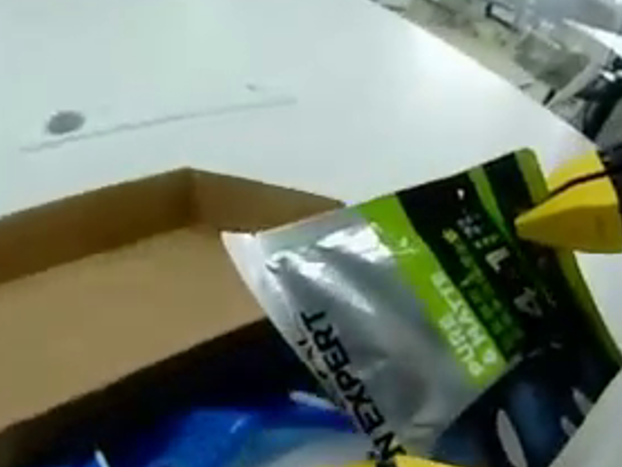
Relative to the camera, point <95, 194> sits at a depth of 27.4 cm.
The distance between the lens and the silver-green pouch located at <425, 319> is 14.7 cm.
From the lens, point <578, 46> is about 198.6 cm away.
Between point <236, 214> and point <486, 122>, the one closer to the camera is point <236, 214>.
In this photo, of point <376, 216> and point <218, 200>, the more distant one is point <218, 200>.
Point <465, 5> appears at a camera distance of 421.3 cm.
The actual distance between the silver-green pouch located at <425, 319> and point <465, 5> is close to 491.4 cm.
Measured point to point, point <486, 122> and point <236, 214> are 44.5 cm apart.
